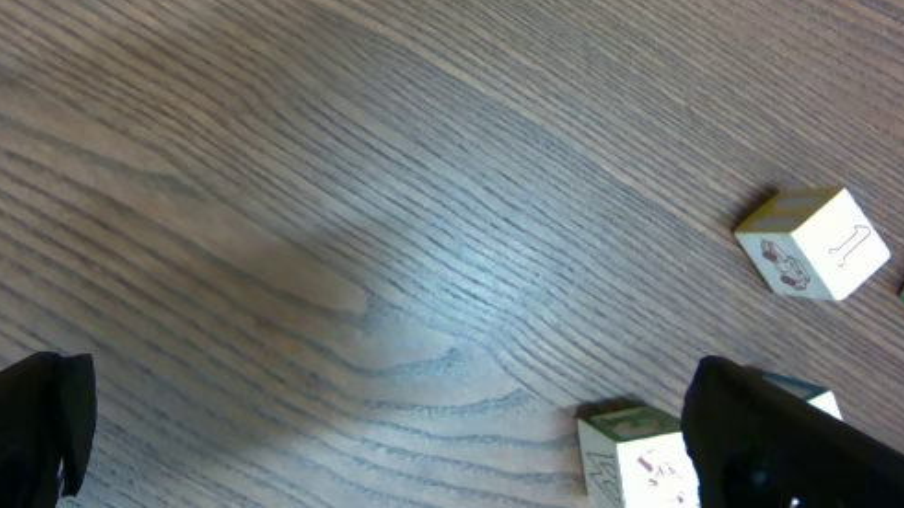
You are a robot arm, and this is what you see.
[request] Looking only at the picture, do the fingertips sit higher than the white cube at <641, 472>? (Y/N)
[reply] Y
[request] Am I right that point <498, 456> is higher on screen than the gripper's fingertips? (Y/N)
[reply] N
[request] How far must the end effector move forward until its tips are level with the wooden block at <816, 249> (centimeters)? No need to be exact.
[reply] About 11 cm
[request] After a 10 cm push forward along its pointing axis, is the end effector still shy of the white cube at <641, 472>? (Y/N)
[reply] N
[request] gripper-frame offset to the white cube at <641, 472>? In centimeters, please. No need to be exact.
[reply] 9 cm to the right, then 10 cm down, then 6 cm forward
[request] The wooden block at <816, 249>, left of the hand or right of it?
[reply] Right
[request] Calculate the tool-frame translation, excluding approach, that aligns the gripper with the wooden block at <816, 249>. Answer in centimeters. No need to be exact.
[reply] 16 cm to the right, then 4 cm down
